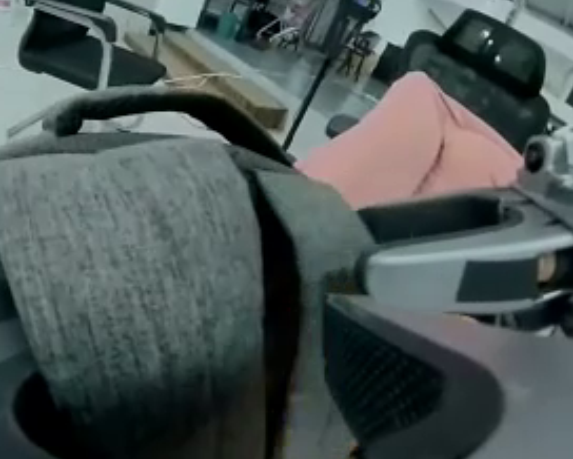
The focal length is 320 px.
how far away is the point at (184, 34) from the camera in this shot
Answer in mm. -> 2861 mm
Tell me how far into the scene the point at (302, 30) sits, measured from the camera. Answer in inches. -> 164.9 in
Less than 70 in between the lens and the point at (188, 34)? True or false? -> False
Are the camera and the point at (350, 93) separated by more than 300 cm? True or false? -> True
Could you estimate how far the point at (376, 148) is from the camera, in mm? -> 483 mm
